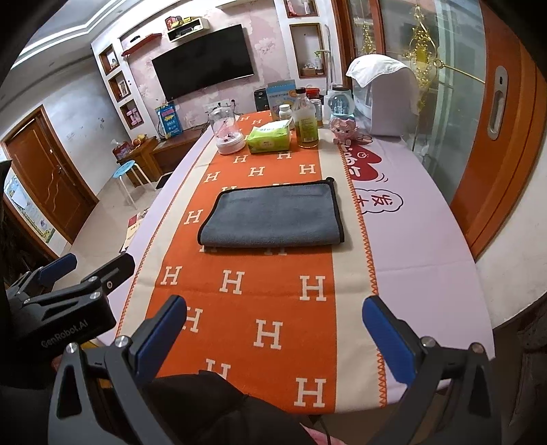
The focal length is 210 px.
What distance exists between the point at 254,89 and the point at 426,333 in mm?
2469

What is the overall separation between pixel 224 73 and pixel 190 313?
2.346 metres

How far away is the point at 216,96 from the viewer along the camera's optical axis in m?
1.972

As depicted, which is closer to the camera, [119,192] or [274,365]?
[274,365]

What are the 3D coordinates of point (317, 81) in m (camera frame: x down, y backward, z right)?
(-1.601, -1.721, 0.450)

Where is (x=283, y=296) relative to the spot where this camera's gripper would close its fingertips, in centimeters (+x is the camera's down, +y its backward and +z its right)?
(6.9, -22.0, 1.4)

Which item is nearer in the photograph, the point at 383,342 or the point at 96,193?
the point at 383,342

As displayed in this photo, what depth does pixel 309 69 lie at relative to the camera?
5.343ft

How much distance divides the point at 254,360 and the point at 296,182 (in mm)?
428

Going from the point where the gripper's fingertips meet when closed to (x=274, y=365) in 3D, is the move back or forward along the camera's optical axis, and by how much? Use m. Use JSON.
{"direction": "forward", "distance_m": 0.147}

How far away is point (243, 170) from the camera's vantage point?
24.52 inches

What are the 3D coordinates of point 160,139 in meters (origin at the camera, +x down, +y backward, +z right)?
(-1.296, -2.314, -1.544)

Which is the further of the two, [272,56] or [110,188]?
[110,188]

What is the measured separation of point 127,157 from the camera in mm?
2015

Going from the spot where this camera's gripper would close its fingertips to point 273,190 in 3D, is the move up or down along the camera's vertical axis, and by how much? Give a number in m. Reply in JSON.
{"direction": "up", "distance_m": 0.149}

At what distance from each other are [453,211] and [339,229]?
0.367 metres

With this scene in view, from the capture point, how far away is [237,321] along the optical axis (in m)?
0.334

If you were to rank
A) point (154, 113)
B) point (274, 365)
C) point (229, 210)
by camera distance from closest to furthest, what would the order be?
point (274, 365), point (229, 210), point (154, 113)

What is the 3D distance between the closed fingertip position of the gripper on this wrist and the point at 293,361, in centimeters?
21.6

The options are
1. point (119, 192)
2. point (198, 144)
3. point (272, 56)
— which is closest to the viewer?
point (198, 144)

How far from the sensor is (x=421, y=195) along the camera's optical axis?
17.19 inches

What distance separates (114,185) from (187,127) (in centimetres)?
172.6

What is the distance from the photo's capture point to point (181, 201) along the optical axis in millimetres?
587

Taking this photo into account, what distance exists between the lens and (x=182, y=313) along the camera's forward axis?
0.107 m

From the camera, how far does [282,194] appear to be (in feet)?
1.639

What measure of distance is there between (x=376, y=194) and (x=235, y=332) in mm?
435

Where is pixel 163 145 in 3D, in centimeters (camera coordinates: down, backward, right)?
(-111.5, -216.9, -138.7)
